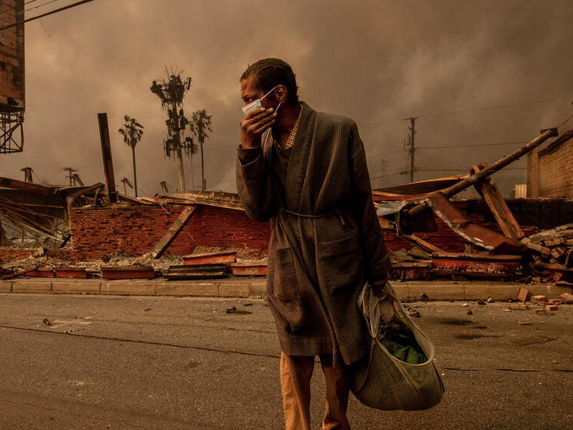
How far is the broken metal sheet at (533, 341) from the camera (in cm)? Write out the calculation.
Edge pixels: (512, 342), (553, 337)
Actual size ≈ 35.8 cm
Size in the image = √((553 - 512)² + (342 - 337)²) = 41 px
Focal length ≈ 430 px
Distance from the camera = focal length × actual size / size in the image = 430 × 35.8 / 41 = 375.5 cm
